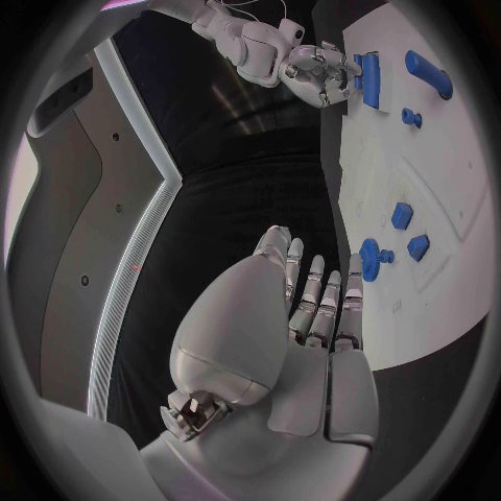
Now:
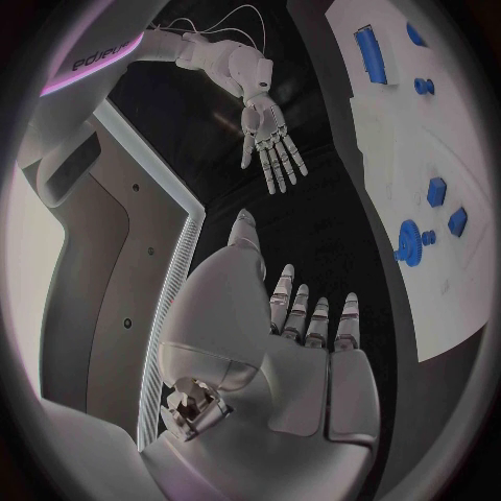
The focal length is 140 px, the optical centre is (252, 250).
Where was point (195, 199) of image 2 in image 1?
[174, 166]
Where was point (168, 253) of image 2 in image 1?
[136, 214]
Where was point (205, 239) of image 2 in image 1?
[176, 210]
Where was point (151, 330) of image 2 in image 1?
[108, 292]
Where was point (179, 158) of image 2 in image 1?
[166, 119]
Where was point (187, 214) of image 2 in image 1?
[163, 179]
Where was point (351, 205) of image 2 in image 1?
[323, 216]
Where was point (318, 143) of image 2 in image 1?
[306, 150]
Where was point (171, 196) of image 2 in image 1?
[150, 156]
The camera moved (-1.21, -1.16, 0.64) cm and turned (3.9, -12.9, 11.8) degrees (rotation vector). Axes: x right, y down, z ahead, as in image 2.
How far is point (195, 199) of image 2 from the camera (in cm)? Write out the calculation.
In image 1: (174, 166)
Lens distortion: too large to triangulate
Depth ≈ 160.9 cm
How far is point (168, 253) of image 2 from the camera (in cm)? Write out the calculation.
In image 1: (136, 214)
Lens distortion: too large to triangulate
Depth ≈ 133.2 cm
